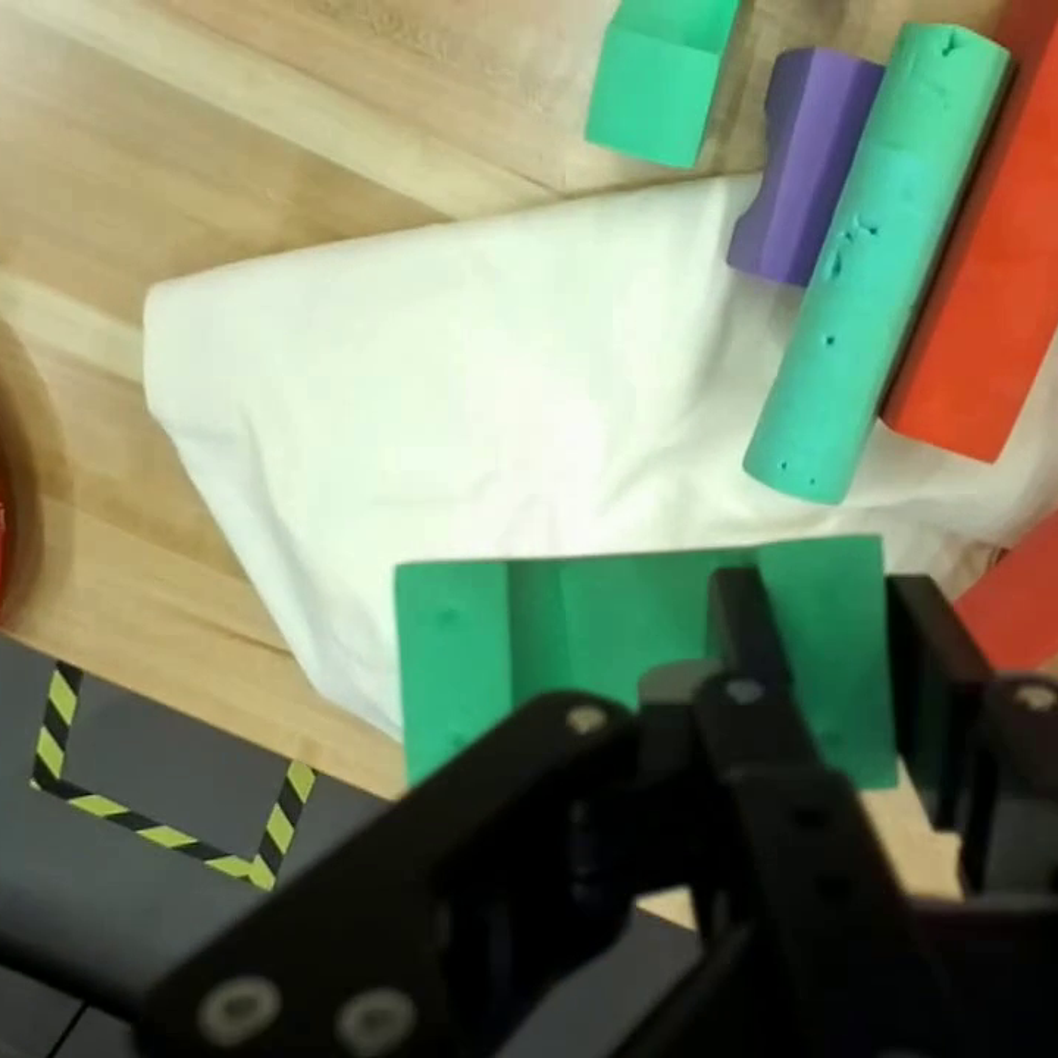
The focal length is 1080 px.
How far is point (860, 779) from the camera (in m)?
0.158
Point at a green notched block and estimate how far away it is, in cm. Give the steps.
Position in the image: (666, 100)
Edge pixels: (601, 55), (715, 86)
Apparent size = sqrt((715 - 601)^2 + (86 - 55)^2) = 118 px
Real size: about 3.6 cm
Depth = focal length * real size / apparent size = 1080 * 3.6 / 118 = 32.9 cm
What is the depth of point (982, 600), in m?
0.420
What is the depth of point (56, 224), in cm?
45.2
